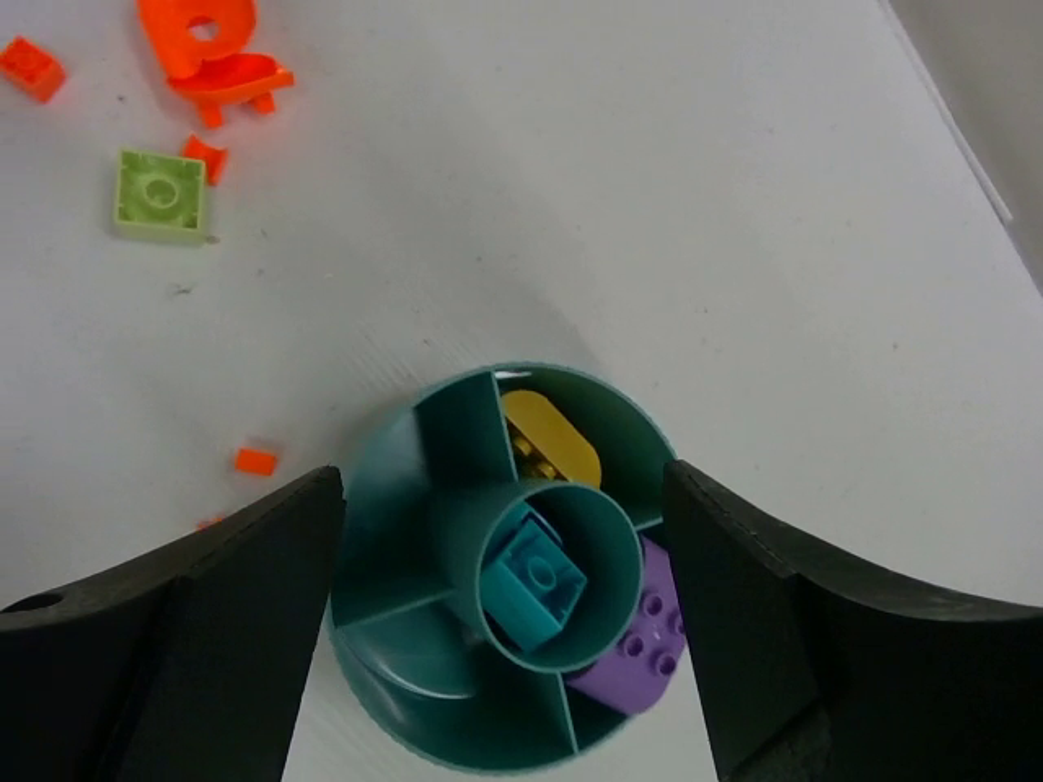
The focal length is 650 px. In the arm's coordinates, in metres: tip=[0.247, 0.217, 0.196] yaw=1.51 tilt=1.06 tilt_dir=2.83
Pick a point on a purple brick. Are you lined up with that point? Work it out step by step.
Purple brick: pixel (628, 680)
Spot straight below the gripper: (378, 481)
Offset right in the picture ~ 0.076 m
Offset up in the picture ~ -0.073 m
Picture right, in the arm's axes = (cos(yaw), sin(yaw)) = (cos(1.51), sin(1.51)) = (0.061, 0.998)
Picture up, in the arm's axes = (-sin(yaw), cos(yaw)) = (-0.998, 0.061)
Move = offset right * picture right + offset up * picture up = 0.076 * (0.061, 0.998) + (-0.073) * (-0.998, 0.061) = (0.077, 0.071) m
Goal = tip + move = (0.247, 0.217) + (0.077, 0.071) = (0.324, 0.288) m
Distance to move = sqrt(0.077**2 + 0.071**2) = 0.105 m
Lined up (within 0.02 m)? 0.105 >= 0.02, so no
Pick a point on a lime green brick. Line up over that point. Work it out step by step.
Lime green brick: pixel (160, 188)
Spot straight below the gripper: (378, 481)
Offset right in the picture ~ -0.093 m
Offset up in the picture ~ 0.121 m
Picture right, in the arm's axes = (cos(yaw), sin(yaw)) = (cos(1.51), sin(1.51)) = (0.061, 0.998)
Picture up, in the arm's axes = (-sin(yaw), cos(yaw)) = (-0.998, 0.061)
Move = offset right * picture right + offset up * picture up = -0.093 * (0.061, 0.998) + 0.121 * (-0.998, 0.061) = (-0.126, -0.085) m
Goal = tip + move = (0.247, 0.217) + (-0.126, -0.085) = (0.121, 0.132) m
Distance to move = sqrt((-0.126)**2 + (-0.085)**2) = 0.152 m
Lined up to begin with (within 0.02 m)? 0.152 >= 0.02, so no
